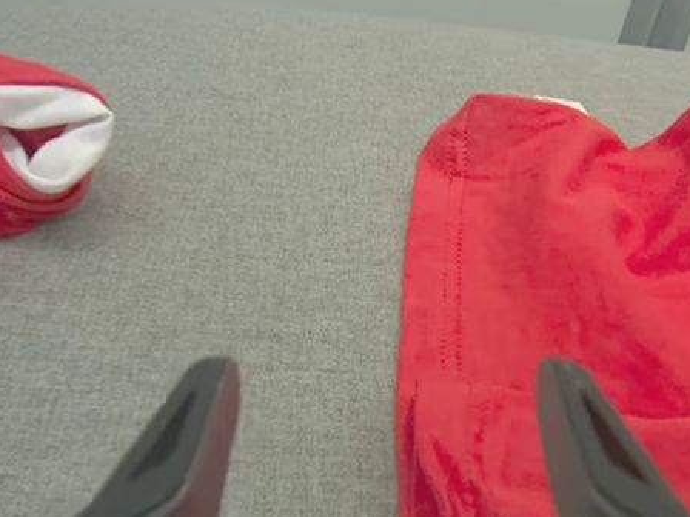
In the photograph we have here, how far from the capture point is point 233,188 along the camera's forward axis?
0.840 feet

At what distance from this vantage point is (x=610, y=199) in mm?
247

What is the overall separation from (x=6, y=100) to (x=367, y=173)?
0.118 metres

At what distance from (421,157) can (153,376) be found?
134 millimetres

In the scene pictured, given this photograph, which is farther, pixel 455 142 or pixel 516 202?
pixel 455 142

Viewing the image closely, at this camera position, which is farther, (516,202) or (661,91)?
(661,91)

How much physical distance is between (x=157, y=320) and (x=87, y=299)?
0.022m

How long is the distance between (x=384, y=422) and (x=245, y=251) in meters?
0.074

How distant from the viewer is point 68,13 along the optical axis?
0.378 metres

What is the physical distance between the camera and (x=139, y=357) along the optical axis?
0.637 feet

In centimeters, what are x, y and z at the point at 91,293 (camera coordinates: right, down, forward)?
(-7.1, 1.0, 21.1)

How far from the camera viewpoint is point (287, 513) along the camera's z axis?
0.164m

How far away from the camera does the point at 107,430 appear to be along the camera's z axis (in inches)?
6.94

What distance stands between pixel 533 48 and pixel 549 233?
0.668 feet

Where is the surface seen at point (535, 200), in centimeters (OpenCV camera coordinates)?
(6.0, -1.8, 23.8)

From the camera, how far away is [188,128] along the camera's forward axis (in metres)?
0.286

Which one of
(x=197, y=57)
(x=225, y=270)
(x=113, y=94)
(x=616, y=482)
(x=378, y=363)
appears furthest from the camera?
(x=197, y=57)

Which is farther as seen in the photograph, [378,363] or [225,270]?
[225,270]

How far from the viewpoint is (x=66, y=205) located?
0.222 m

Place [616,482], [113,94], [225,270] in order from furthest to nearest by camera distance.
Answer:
1. [113,94]
2. [225,270]
3. [616,482]

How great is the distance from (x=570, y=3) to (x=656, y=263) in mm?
560

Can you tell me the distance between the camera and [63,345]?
7.67 inches

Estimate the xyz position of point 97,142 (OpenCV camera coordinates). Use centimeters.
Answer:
(-6.7, -3.1, 21.0)
